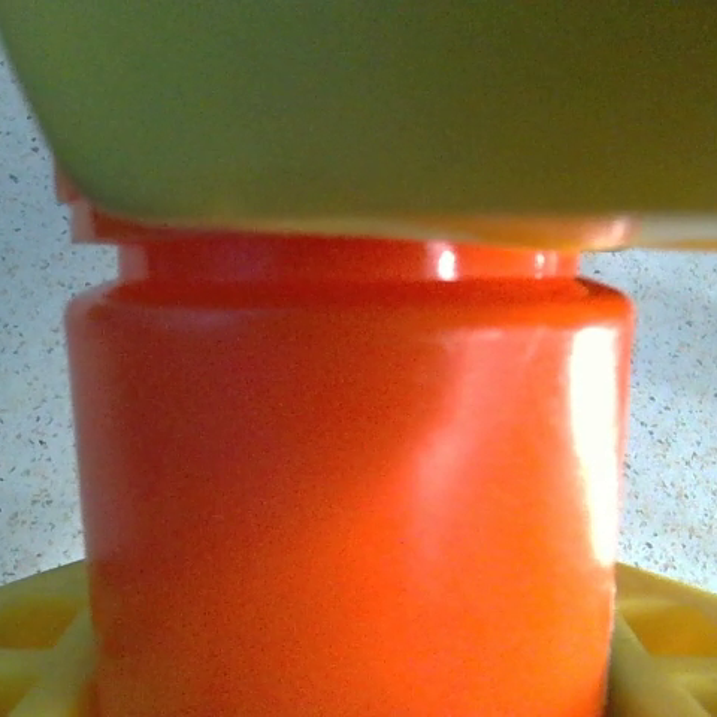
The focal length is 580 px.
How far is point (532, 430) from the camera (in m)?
0.05
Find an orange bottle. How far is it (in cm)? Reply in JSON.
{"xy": [351, 441], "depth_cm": 4.6}
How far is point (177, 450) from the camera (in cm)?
4.8
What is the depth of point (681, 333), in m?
0.35
